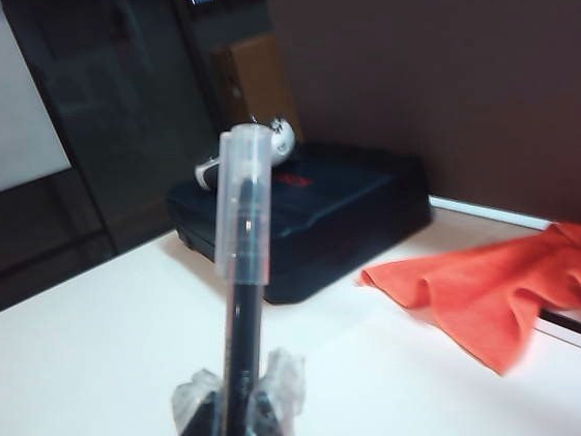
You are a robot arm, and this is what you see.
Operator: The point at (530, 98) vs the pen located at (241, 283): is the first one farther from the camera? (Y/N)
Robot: Y
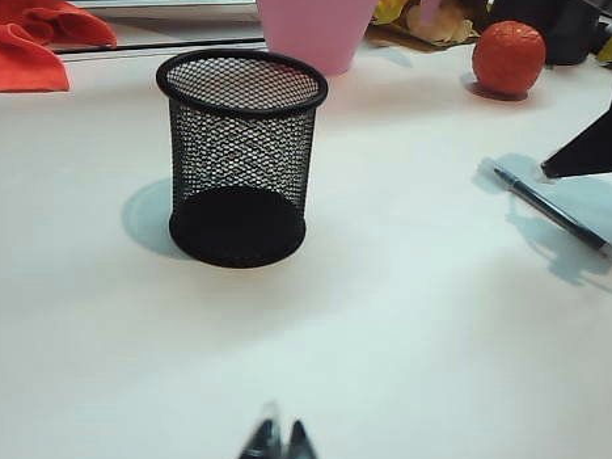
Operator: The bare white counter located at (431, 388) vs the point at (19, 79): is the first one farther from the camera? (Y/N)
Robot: N
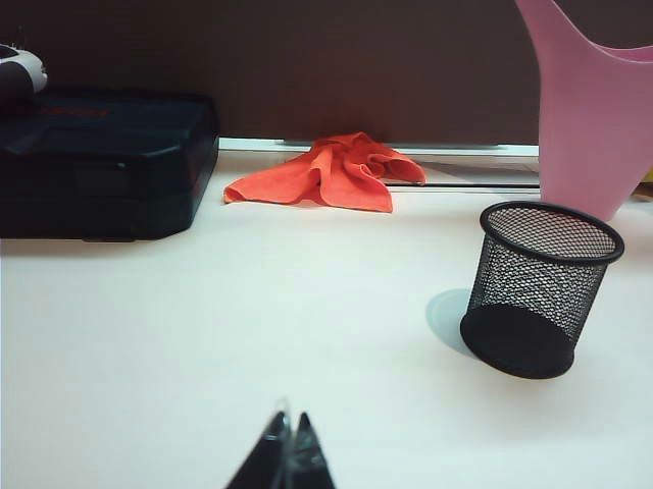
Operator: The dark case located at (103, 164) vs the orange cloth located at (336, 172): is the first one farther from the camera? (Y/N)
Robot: N
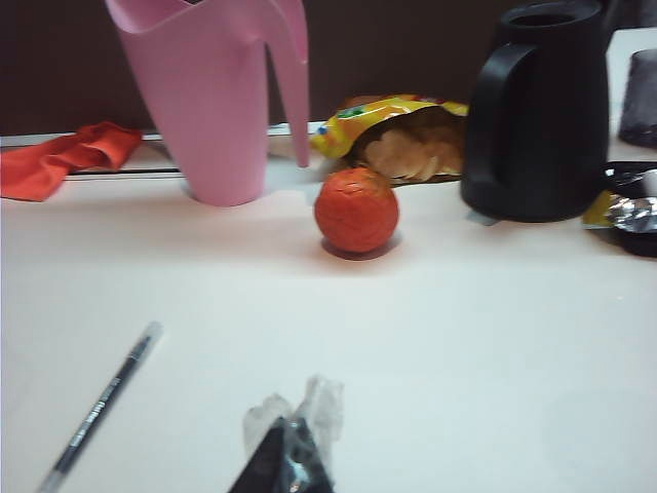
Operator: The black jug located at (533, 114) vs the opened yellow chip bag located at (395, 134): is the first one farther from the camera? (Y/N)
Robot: N
